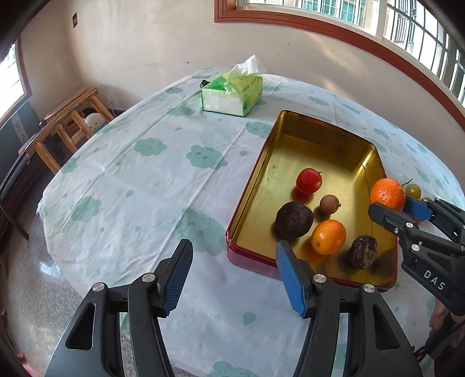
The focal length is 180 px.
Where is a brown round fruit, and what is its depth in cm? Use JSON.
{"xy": [294, 217], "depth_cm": 17.1}
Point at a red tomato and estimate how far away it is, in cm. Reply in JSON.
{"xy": [309, 181], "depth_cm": 20.2}
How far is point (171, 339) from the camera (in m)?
0.120
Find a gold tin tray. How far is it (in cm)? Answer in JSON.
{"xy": [301, 141], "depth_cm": 28.2}
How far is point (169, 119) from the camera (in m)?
0.324
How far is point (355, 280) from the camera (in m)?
0.152
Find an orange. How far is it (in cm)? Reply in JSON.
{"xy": [328, 236], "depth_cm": 15.3}
